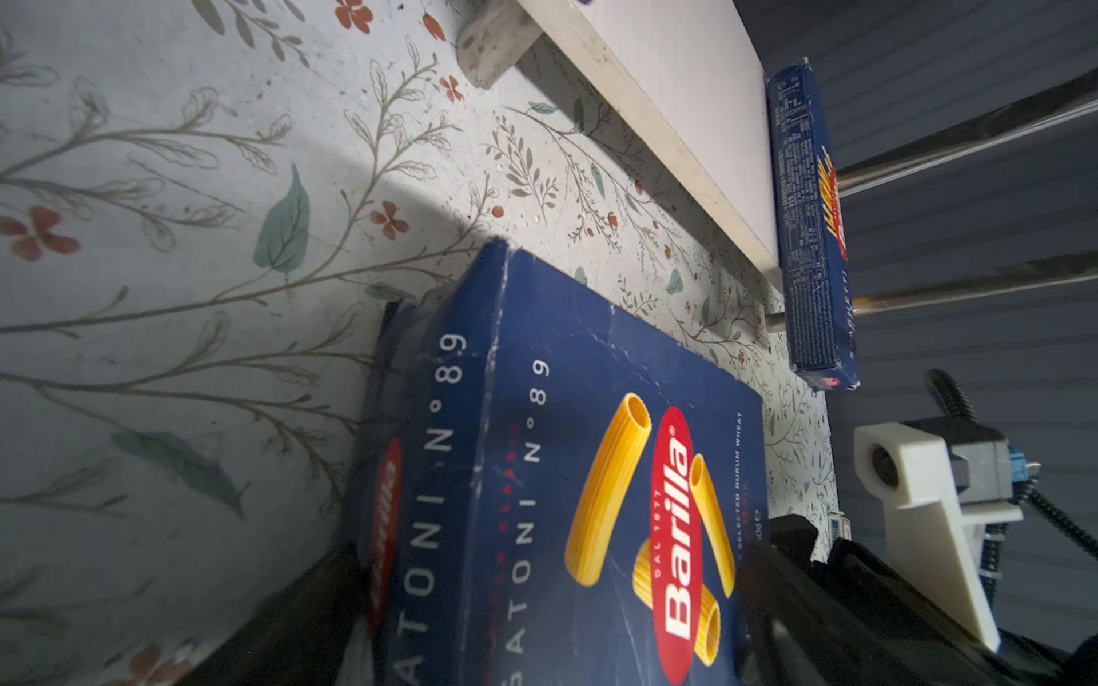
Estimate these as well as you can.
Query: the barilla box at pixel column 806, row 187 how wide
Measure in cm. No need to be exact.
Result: About 5 centimeters.
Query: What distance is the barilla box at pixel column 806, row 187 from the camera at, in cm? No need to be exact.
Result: About 32 centimeters.
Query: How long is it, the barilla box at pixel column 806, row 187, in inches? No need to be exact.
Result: About 11 inches.
